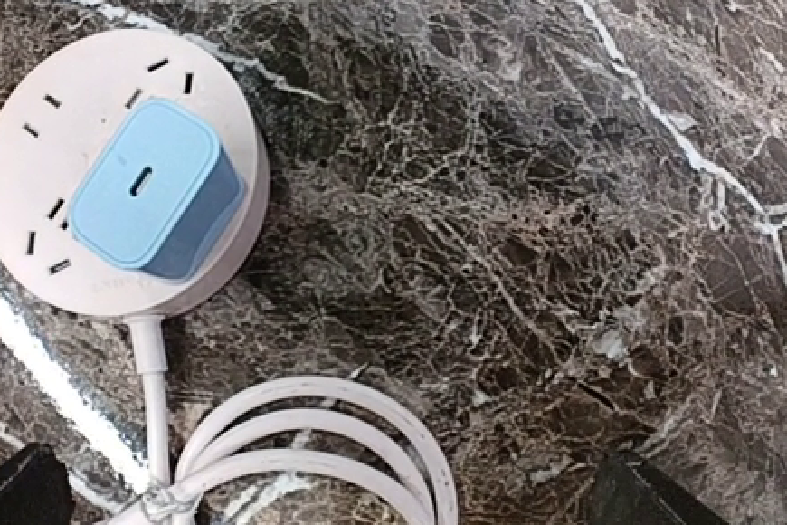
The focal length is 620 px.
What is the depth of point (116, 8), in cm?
24.5
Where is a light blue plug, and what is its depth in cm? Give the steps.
Location: (161, 192)
Edge pixels: (113, 265), (207, 124)
Size in pixels = √((207 - 113)² + (265 - 124)²) = 169 px
Real size ≈ 4.2 cm
Depth = focal length × real size / size in pixels = 620 × 4.2 / 169 = 15.4 cm
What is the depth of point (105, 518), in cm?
18.8
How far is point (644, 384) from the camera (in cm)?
19.7
